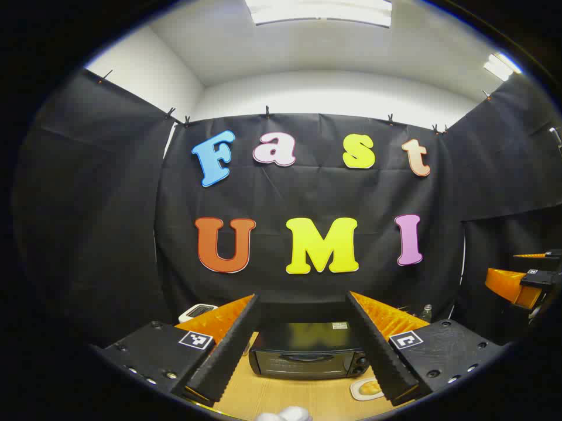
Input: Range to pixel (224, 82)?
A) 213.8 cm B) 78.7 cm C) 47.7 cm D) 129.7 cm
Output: D
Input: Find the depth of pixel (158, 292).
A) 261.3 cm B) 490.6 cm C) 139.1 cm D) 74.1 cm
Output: D
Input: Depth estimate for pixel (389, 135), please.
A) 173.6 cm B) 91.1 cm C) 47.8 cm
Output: B
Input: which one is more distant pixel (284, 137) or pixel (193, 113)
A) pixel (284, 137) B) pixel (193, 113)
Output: B
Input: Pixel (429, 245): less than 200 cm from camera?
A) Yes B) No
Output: A
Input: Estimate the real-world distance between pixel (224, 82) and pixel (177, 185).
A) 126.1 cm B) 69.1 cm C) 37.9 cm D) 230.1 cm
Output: A
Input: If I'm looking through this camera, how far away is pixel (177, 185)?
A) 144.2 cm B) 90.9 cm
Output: B
